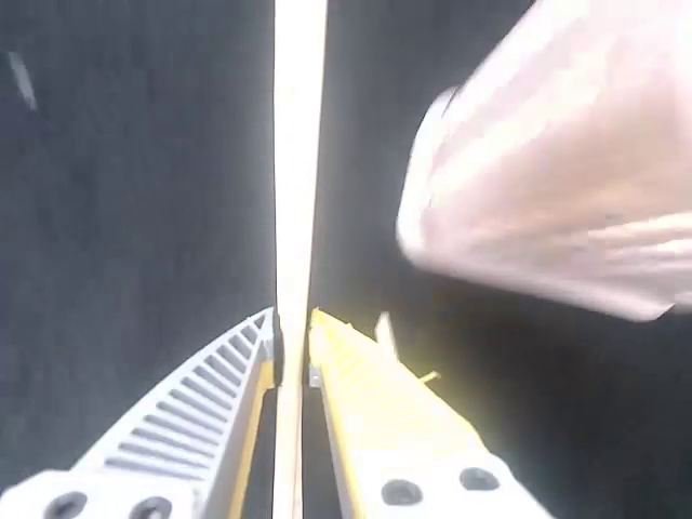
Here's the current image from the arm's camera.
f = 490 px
For this image, determine the depth of point (129, 29). Answer: 20.0 cm
What depth would a depth sensor at the camera report for point (230, 300)? Answer: 20.5 cm
Please tell me the depth of point (213, 121) as seen from the camera. Answer: 20.4 cm
what's the real distance point (325, 161) to point (230, 300) Answer: 7.1 cm
how far away is point (35, 293) from the camera in this shot Answer: 19.7 cm
